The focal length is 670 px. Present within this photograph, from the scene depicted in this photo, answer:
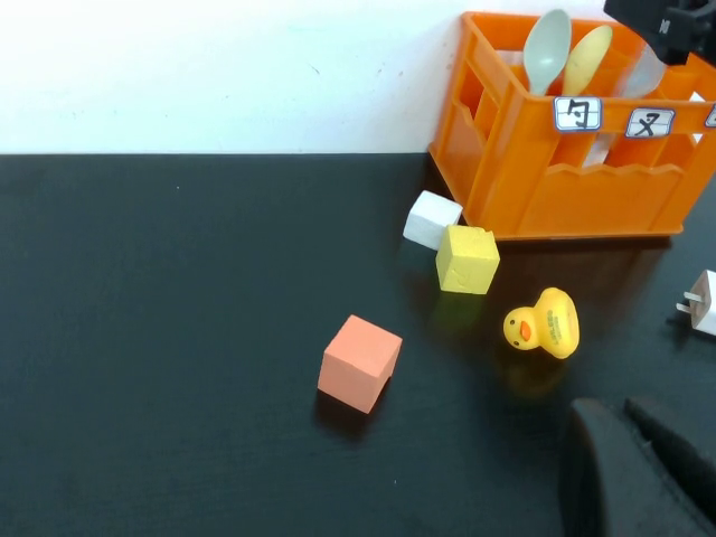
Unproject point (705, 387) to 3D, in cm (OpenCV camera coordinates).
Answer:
(25.6, 8.0, 49.8)

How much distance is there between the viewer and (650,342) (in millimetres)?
522

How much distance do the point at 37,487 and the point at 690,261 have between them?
1.799 feet

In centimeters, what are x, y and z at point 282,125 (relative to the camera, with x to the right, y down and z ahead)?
(-6.5, -13.7, 61.2)

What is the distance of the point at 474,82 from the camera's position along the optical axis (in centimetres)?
58.3

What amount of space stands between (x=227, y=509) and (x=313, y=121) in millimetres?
369

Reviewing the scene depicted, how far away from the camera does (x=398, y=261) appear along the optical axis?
1.782 feet

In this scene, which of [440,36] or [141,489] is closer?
[141,489]

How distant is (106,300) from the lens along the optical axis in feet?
1.509

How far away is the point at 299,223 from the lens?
55.8 cm

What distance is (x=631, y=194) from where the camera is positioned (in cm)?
57.4

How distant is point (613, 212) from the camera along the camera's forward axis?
586 millimetres

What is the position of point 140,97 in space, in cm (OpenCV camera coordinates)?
(-17.5, -14.8, 55.8)

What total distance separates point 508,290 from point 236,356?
0.743ft

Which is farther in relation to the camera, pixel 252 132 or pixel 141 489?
pixel 252 132

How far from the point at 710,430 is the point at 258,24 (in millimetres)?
450

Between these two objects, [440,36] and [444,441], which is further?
[440,36]

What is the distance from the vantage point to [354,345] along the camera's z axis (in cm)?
41.4

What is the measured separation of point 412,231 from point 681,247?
0.262 m

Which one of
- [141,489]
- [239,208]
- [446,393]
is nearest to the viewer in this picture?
[141,489]

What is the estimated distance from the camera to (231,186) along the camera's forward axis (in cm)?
58.0

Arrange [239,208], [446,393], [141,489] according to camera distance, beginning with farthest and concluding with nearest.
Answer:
[239,208] > [446,393] > [141,489]

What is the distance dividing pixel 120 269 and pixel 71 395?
11.3 cm
